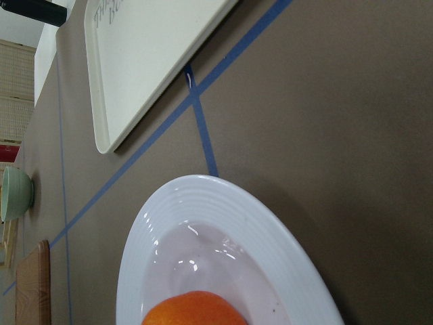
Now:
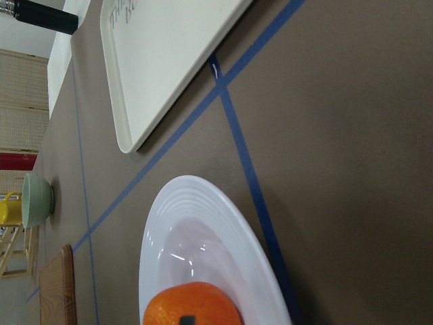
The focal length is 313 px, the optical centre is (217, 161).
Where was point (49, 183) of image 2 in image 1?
[30, 177]
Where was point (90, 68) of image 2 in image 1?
[73, 65]
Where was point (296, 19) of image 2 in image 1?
[263, 38]
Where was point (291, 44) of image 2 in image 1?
[258, 62]
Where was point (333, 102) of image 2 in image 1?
[291, 121]
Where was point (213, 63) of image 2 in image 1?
[188, 73]
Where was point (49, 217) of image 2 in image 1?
[28, 210]
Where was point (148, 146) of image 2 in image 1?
[124, 148]
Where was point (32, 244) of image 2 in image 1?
[11, 237]
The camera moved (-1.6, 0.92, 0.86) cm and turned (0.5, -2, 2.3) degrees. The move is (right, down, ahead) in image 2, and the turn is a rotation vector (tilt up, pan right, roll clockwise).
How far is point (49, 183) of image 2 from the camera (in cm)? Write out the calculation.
Match in image 1: (30, 177)
Lens distortion: small
With the camera's turn undone = (30, 177) rotated by (-0.5, 2, -2.3) degrees = (45, 187)
Disparity in x = 45 - 49 = -4 px, too small to triangulate
Estimated depth ≈ 84.0 cm
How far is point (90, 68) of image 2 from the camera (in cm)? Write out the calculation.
Match in image 1: (73, 65)
Lens distortion: small
With the camera's turn undone = (73, 65) rotated by (-0.5, 2, -2.3) degrees = (83, 75)
Disparity in x = 83 - 90 = -7 px, too small to triangulate
Estimated depth ≈ 56.6 cm
